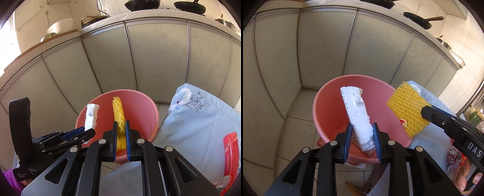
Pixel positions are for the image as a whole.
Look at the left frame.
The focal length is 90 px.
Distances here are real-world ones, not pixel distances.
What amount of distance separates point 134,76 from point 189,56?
0.44m

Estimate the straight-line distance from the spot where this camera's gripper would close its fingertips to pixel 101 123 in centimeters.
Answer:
22.1

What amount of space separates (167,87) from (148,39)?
15.37 inches

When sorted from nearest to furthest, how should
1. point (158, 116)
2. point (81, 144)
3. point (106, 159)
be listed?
point (106, 159), point (81, 144), point (158, 116)

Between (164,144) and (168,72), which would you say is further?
(168,72)

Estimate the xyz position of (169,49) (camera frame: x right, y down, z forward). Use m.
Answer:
(0.303, -0.314, 0.462)

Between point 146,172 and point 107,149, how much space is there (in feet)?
0.13

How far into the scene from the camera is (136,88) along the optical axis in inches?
30.61

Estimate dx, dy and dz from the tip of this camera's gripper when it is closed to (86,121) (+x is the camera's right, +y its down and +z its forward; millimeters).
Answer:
(-81, 13, 69)

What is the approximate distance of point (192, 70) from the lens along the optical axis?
0.48 metres

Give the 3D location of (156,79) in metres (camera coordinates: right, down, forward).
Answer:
(0.265, -0.152, 0.649)

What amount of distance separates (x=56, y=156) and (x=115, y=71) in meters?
0.72

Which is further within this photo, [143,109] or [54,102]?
[54,102]

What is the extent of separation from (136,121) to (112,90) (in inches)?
22.96

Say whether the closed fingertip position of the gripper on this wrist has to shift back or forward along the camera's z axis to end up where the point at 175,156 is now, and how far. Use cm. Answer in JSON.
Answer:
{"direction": "back", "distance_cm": 7.8}

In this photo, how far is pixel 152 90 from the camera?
2.406ft

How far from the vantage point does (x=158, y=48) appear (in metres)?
0.49

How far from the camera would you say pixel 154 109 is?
0.22m

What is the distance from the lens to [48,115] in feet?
1.44

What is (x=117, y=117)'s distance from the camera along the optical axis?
0.433 ft

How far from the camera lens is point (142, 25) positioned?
0.42m

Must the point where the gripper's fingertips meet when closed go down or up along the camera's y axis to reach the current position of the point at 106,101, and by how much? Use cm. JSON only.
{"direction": "up", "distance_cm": 3.1}

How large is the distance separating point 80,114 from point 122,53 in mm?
522

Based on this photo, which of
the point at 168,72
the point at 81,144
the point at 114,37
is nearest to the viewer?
the point at 81,144

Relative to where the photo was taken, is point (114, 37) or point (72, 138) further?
point (114, 37)

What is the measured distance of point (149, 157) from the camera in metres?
0.06

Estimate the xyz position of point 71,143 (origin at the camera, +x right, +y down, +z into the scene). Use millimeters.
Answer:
(-73, 65, 112)
